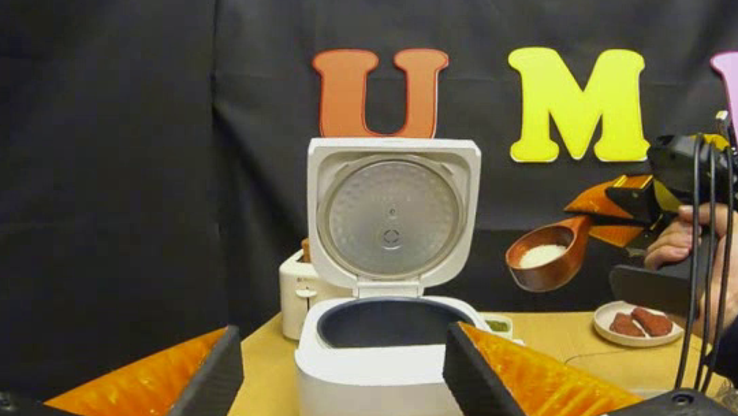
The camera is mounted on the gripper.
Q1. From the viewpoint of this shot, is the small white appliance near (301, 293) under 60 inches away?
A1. yes

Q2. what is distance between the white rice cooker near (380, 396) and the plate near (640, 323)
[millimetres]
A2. 669 millimetres

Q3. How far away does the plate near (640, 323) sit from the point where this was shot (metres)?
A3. 0.740 metres

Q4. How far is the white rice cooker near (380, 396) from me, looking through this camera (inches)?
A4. 13.8 inches

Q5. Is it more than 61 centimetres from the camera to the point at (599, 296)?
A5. yes

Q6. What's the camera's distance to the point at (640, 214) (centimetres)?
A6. 33.5 centimetres

